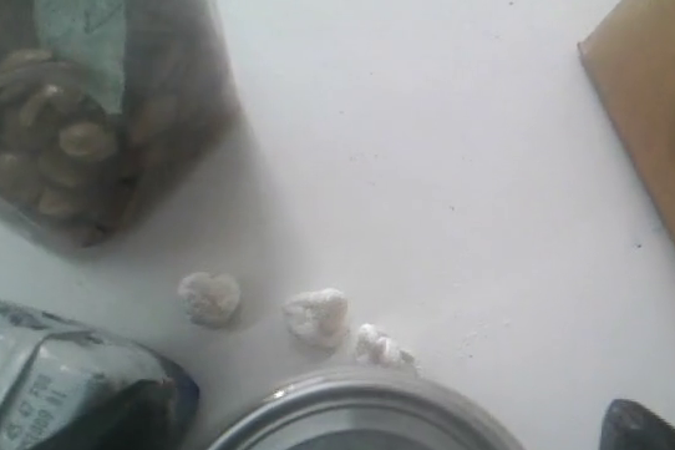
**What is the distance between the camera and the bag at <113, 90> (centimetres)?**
~19 cm

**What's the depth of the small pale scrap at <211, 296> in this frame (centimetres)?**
~22 cm

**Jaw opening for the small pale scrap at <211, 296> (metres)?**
~0.02 m

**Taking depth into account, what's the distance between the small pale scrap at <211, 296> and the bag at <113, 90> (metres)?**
~0.07 m

